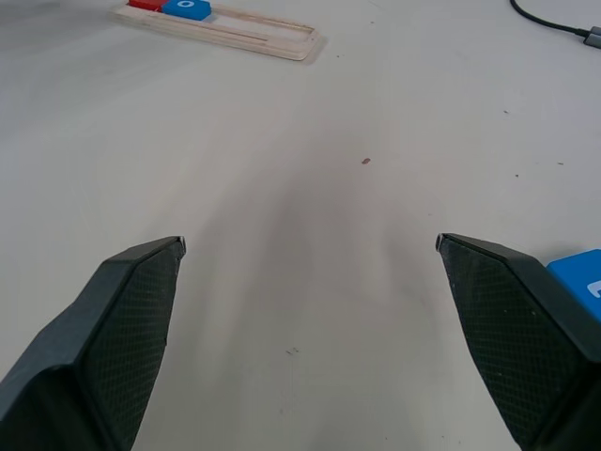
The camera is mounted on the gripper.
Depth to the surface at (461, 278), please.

About 0.091 metres.

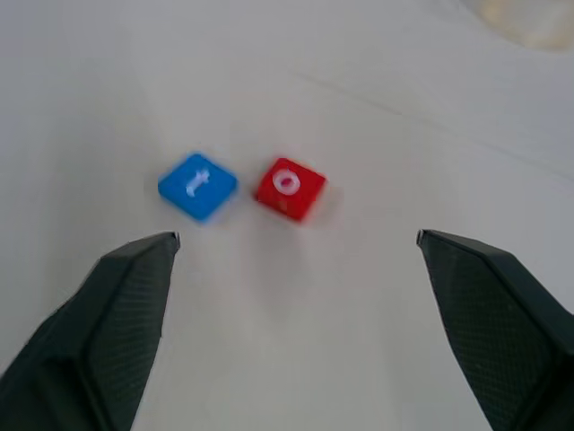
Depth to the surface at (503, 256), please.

About 0.073 metres.

